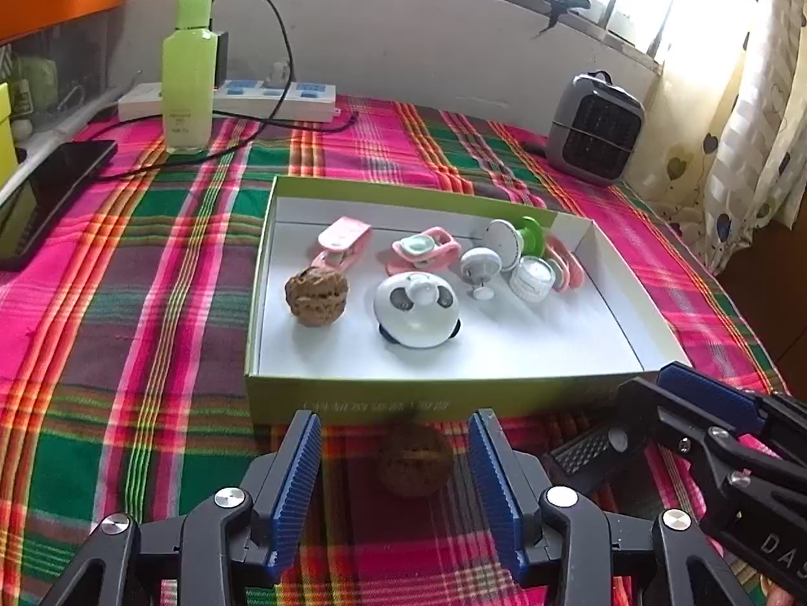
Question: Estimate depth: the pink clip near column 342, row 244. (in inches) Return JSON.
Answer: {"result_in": 8.2}

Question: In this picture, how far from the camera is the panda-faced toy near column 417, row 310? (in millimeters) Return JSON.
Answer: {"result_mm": 198}

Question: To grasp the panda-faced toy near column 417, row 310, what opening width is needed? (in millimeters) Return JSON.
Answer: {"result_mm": 44}

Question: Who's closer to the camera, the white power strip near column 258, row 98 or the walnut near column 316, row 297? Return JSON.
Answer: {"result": "walnut"}

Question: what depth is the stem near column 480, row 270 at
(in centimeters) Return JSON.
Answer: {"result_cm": 23.7}

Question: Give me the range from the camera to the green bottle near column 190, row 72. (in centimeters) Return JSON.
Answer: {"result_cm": 25.0}

